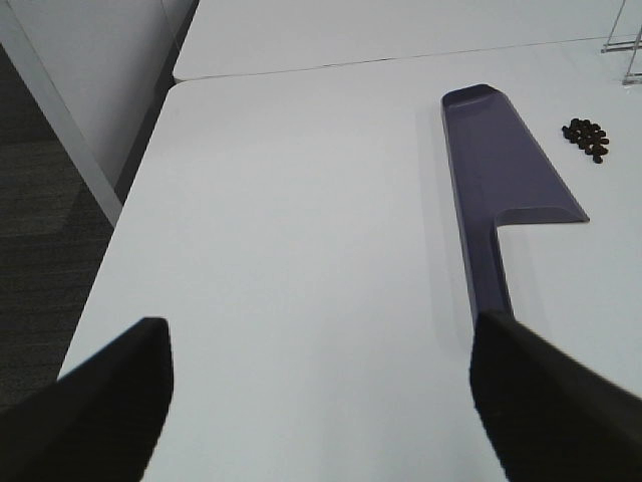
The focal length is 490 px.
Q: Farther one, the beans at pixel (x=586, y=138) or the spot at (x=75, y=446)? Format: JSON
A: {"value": "beans at pixel (x=586, y=138)"}
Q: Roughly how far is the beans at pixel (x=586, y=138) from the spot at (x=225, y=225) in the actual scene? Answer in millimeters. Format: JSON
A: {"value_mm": 389}
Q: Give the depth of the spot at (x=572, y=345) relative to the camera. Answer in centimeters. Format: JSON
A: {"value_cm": 37.3}
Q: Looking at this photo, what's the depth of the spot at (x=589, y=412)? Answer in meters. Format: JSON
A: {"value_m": 0.077}
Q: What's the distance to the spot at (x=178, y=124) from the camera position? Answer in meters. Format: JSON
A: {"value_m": 0.631}
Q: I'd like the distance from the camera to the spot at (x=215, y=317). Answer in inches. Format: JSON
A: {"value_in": 16.7}
